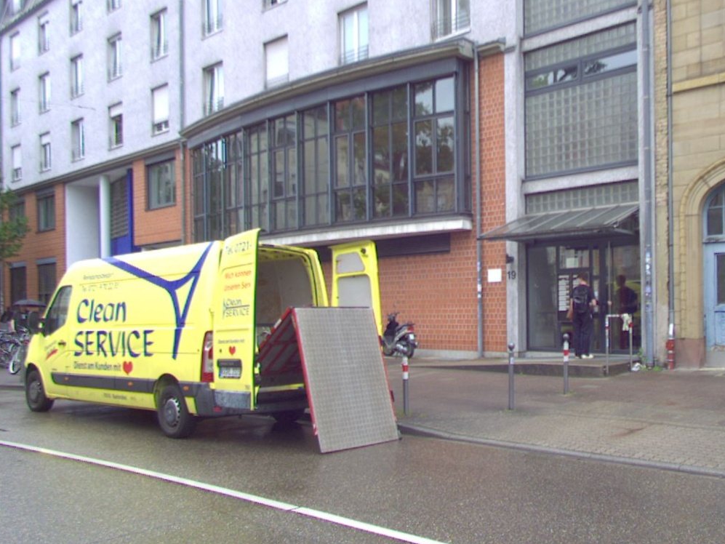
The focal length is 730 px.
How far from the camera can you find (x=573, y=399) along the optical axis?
35.0 ft

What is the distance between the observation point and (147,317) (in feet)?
33.0

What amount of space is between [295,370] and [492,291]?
8276 millimetres

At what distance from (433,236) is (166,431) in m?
10.3

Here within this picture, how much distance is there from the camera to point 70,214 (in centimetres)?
3558

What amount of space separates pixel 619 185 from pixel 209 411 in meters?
9.96

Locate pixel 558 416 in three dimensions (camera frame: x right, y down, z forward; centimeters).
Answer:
(265, 190, 950)

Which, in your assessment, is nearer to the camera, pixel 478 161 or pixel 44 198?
pixel 478 161

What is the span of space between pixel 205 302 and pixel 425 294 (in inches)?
397

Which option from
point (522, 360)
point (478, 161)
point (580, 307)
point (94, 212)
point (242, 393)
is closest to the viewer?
point (242, 393)

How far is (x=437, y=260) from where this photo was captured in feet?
59.9

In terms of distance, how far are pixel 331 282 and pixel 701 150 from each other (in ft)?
26.1

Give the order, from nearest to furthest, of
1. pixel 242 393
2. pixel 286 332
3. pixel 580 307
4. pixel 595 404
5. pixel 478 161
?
pixel 242 393 < pixel 286 332 < pixel 595 404 < pixel 580 307 < pixel 478 161

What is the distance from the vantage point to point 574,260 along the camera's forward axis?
57.9ft

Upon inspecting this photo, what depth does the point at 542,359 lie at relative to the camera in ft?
50.2

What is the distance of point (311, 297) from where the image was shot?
1051 centimetres

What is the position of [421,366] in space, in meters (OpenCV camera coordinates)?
(1.34, 2.07, 16.23)

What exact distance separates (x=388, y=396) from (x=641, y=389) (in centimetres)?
474

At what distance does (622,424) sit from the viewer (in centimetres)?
870

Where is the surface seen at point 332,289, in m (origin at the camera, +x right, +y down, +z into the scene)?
(-0.39, 0.24, 10.18)

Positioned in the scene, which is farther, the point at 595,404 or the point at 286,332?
the point at 595,404

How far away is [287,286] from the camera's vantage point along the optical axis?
35.7 ft

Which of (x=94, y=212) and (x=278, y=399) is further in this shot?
(x=94, y=212)
